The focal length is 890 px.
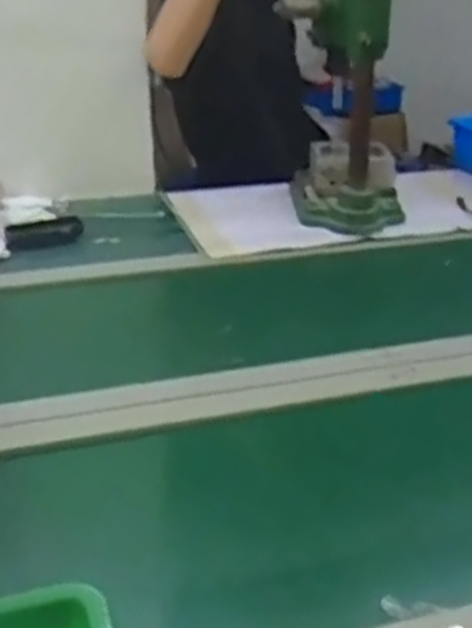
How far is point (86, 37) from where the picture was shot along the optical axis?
143.1 centimetres

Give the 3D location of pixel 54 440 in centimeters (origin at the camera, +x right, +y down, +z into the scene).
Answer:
(-16.8, 11.8, 83.6)

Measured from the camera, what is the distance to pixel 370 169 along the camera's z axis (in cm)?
128.6

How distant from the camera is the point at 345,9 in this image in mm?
1157

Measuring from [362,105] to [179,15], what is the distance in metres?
0.298

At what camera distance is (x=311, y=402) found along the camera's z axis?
874mm

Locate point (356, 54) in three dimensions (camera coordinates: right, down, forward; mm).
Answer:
(164, -353, 1192)

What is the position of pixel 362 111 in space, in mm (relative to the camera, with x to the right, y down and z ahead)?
(179, -285, 1232)

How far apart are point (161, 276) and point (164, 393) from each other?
33.0cm

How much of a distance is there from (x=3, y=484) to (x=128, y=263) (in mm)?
460

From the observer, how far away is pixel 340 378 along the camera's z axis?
0.906 metres

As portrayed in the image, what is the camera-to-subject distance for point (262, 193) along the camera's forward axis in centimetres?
144.6

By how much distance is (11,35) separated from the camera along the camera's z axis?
4.699 ft

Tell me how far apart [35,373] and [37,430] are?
0.349 meters

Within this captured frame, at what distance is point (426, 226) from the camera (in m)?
1.314

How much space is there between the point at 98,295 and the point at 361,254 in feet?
1.168

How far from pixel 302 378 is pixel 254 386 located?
0.052 metres

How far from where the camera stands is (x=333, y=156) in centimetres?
136.9
